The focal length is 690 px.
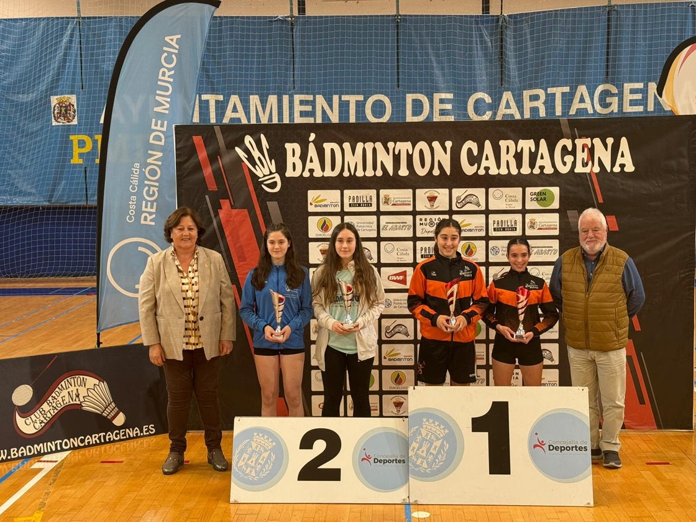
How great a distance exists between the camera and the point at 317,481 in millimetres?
4313

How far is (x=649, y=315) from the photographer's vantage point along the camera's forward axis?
542 cm

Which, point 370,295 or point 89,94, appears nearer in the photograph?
point 370,295

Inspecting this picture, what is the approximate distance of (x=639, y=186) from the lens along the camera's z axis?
5384mm

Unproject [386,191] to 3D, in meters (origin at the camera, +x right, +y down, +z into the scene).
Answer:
(0.30, -0.55, 5.50)

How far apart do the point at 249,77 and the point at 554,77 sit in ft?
17.6

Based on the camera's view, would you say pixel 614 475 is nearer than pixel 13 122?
Yes

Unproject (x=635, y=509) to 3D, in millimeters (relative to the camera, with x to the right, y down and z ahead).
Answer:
(1699, 1468, 4094)

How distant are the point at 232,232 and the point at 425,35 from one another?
7.99 metres

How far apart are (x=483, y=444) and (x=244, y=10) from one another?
423 inches

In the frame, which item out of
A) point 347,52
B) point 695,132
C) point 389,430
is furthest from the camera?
point 347,52

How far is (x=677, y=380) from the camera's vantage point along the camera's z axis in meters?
5.43

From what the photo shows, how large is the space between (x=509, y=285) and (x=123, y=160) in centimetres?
331

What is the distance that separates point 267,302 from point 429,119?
8055 mm

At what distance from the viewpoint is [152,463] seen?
499 centimetres

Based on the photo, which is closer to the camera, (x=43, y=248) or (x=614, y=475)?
(x=614, y=475)

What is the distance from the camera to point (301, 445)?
172 inches

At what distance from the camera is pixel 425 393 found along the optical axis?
4361 mm

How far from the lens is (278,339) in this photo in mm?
4705

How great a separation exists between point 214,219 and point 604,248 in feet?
9.62

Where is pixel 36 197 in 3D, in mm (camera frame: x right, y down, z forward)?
(-5851, -1184, 13050)

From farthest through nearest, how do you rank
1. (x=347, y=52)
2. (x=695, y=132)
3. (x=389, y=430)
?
(x=347, y=52) > (x=695, y=132) > (x=389, y=430)

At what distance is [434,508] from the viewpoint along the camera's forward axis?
4185 mm
